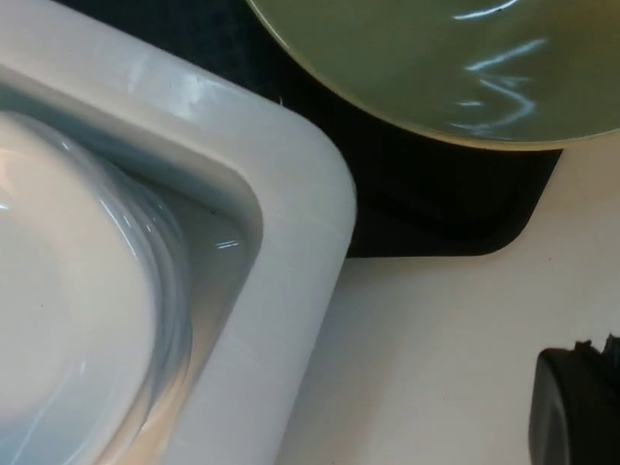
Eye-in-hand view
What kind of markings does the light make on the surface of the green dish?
Bright, squiggly white reflections

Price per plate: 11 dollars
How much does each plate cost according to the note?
Each plate costs 11 dollars.

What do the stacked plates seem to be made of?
They seem to be made of glossy ceramic or a similar smooth material.

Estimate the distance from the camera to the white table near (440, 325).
approx. 305 mm

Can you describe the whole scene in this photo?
A pale bin holding a stack of white plates sits on the left of a white surface. At the top, a shiny olive-green round dish rests over a black tray or mat with rounded corners. Part of a black object, likely the gripper, shows at the lower right edge.

